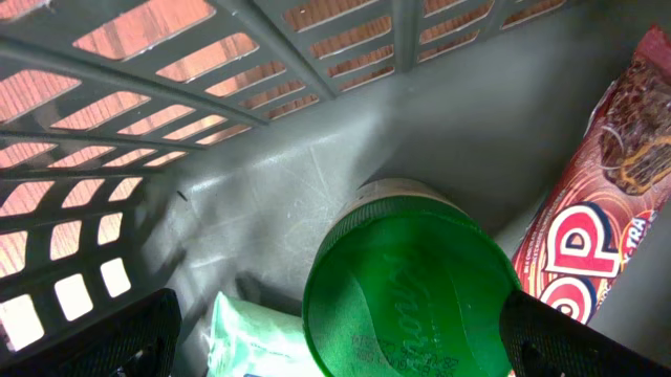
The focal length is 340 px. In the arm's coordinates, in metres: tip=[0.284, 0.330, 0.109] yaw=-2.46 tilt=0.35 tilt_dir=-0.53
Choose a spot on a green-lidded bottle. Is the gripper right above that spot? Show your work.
Green-lidded bottle: pixel (413, 281)
Going straight down, the gripper lands at: (337, 298)
Offset right in the picture ≈ 0.023 m
Offset up in the picture ≈ 0.007 m
Picture right, in the arm's axes = (cos(yaw), sin(yaw)) = (cos(-2.46), sin(-2.46)) = (-0.777, -0.630)
Picture up, in the arm's axes = (-sin(yaw), cos(yaw)) = (0.630, -0.777)
Move = offset right · picture right + offset up · picture up = 0.023 · (-0.777, -0.630) + 0.007 · (0.630, -0.777) = (-0.013, -0.020) m
New position = tip + move = (0.284, 0.330) + (-0.013, -0.020) = (0.271, 0.310) m
Distance to move = √((-0.013)² + (-0.020)²) = 0.024 m
Lined up (within 0.02 m)? 0.024 ≥ 0.02, so no
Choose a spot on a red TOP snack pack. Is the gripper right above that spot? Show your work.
Red TOP snack pack: pixel (590, 225)
Going straight down, the gripper lands at: (337, 298)
Offset right in the picture ≈ 0.106 m
Offset up in the picture ≈ 0.012 m
Picture right, in the arm's axes = (cos(yaw), sin(yaw)) = (cos(-2.46), sin(-2.46)) = (-0.777, -0.630)
Picture up, in the arm's axes = (-sin(yaw), cos(yaw)) = (0.630, -0.777)
Move = offset right · picture right + offset up · picture up = 0.106 · (-0.777, -0.630) + 0.012 · (0.630, -0.777) = (-0.075, -0.076) m
New position = tip + move = (0.284, 0.330) + (-0.075, -0.076) = (0.209, 0.254) m
Distance to move = √((-0.075)² + (-0.076)²) = 0.107 m
Lined up (within 0.02 m)? 0.107 ≥ 0.02, so no
